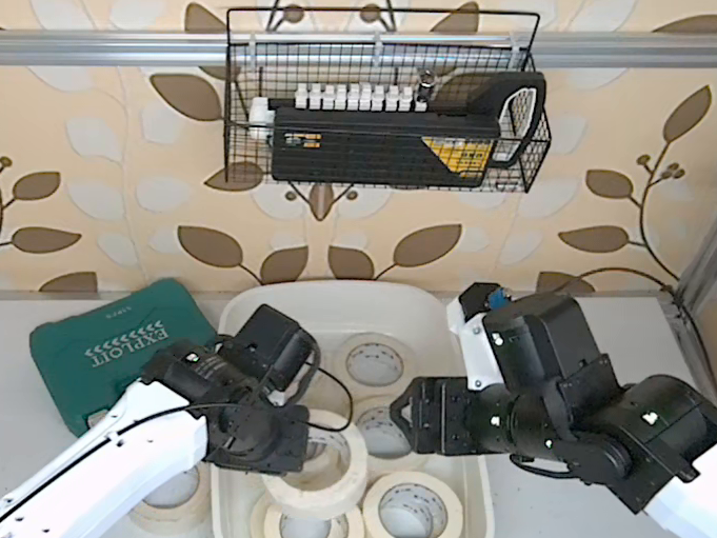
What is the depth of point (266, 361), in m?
0.63
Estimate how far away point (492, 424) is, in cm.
62.3
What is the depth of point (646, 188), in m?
1.12
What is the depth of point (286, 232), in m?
1.17
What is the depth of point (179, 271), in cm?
123.0
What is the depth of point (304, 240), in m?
1.19
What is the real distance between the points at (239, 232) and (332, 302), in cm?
19.2
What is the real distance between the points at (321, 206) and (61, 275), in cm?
43.3
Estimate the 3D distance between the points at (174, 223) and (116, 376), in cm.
25.3
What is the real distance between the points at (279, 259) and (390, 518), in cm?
45.2
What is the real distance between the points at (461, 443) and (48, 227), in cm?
75.9
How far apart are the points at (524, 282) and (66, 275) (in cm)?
73.8
